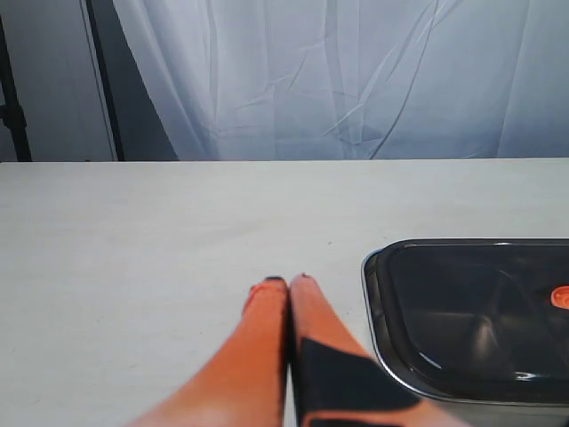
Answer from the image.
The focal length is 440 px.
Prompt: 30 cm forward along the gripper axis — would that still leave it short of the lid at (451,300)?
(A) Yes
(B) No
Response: (B)

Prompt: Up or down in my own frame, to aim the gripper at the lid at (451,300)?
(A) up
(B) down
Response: (B)

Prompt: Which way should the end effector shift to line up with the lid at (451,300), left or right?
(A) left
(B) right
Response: (B)

